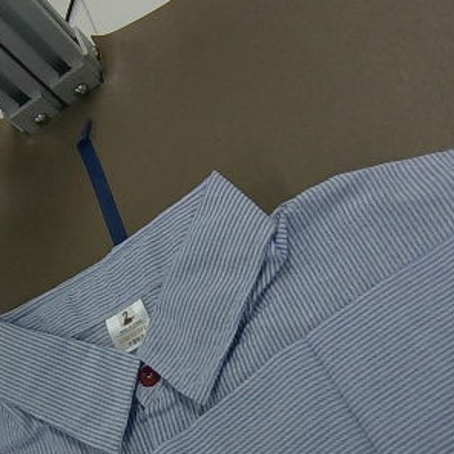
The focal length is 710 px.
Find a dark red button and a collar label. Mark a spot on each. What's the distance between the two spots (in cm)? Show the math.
Dark red button: at (149, 378), depth ≈ 37.9 cm
Collar label: at (128, 327), depth ≈ 39.7 cm
Offset in the image plane ≈ 3.0 cm
Depth offset = 39.7 − 37.9 = 1.8 cm
Total distance = √(offset in the image plane² + depth offset²) = √(3.0² + 1.8²) = 3.5 cm
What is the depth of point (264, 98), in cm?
39.7
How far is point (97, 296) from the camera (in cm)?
41.2
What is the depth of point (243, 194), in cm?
37.0
